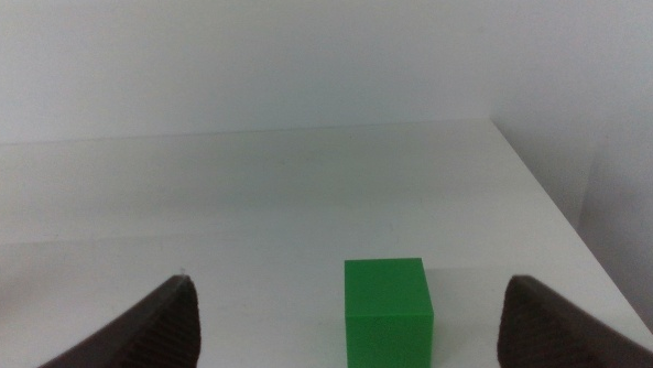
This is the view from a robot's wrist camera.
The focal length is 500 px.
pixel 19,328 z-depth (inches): 14.2
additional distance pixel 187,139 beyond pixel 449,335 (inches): 11.3
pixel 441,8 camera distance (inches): 22.9
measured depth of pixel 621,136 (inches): 24.1
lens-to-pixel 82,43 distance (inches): 23.3
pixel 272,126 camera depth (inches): 25.7
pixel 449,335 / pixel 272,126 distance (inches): 15.2
